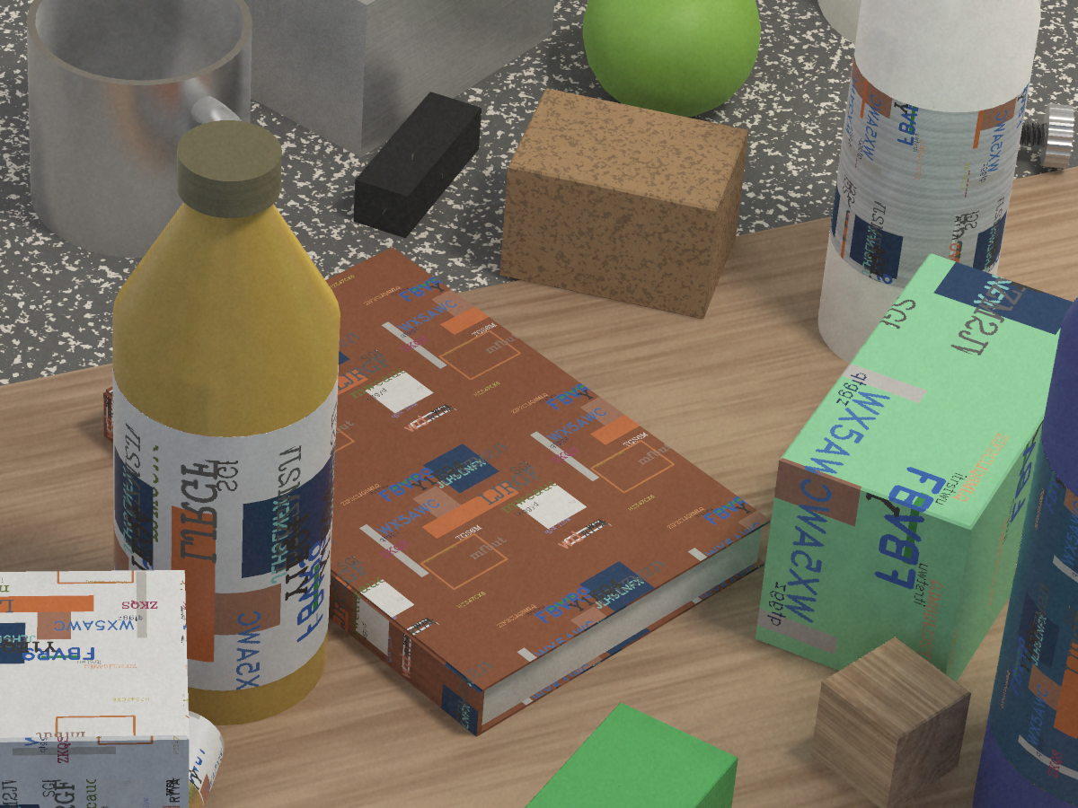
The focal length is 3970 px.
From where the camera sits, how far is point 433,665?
4.075 ft

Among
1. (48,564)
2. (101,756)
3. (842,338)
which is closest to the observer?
(101,756)

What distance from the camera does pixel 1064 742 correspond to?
3.822 ft

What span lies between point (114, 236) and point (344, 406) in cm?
13.4

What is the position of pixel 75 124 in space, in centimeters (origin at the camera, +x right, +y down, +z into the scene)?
(-16.2, -9.8, 138.9)

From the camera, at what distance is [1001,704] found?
1.188 metres

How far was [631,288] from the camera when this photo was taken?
55.54 inches

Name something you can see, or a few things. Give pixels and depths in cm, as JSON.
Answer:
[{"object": "book", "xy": [500, 505], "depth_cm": 129.6}, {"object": "box", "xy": [914, 476], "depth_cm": 123.1}]

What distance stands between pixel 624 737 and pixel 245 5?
1.129ft

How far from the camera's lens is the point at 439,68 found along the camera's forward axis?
1492 millimetres

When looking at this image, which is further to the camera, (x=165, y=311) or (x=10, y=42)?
(x=10, y=42)

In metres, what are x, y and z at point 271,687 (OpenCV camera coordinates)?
(-0.083, 0.088, 1.233)

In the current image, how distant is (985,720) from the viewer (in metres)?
1.261

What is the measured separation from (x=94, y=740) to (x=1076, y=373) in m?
0.293

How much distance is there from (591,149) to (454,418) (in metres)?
0.129

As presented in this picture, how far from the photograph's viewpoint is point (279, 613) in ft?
3.986

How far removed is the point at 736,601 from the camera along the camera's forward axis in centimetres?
129.7

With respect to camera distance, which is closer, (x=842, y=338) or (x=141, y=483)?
(x=141, y=483)
